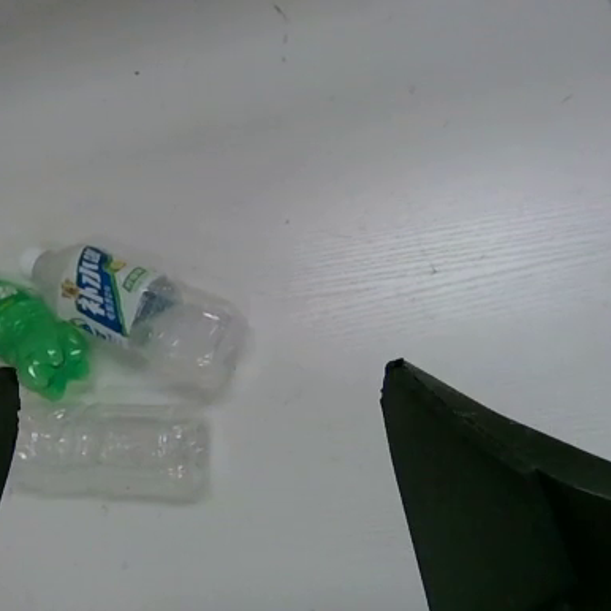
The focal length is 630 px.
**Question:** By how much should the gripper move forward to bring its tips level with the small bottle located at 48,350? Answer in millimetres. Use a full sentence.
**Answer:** Along the tool axis, the small bottle located at 48,350 sits beyond the tool tip by 200mm.

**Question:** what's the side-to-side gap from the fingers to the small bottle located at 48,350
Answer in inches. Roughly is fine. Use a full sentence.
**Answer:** The side offset from the fingertips to the small bottle located at 48,350 works out to 5in to the left.

